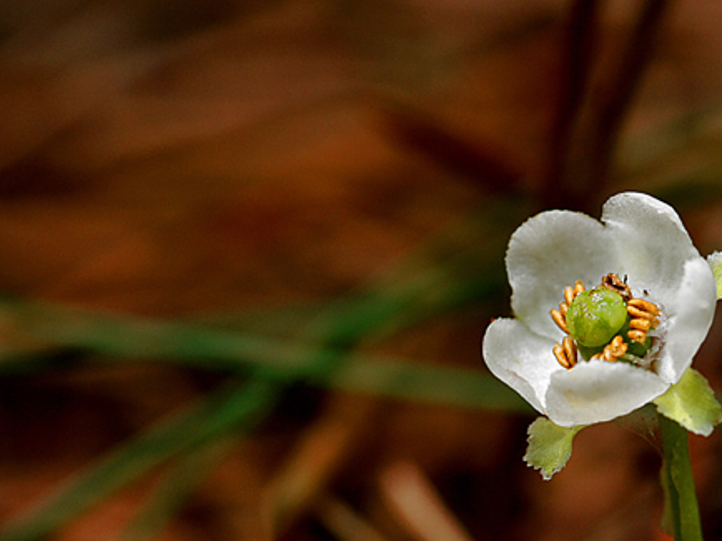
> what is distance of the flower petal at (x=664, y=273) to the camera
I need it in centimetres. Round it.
8 centimetres
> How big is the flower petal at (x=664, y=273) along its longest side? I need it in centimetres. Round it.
1 centimetre
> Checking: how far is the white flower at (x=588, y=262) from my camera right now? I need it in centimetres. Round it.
8 centimetres
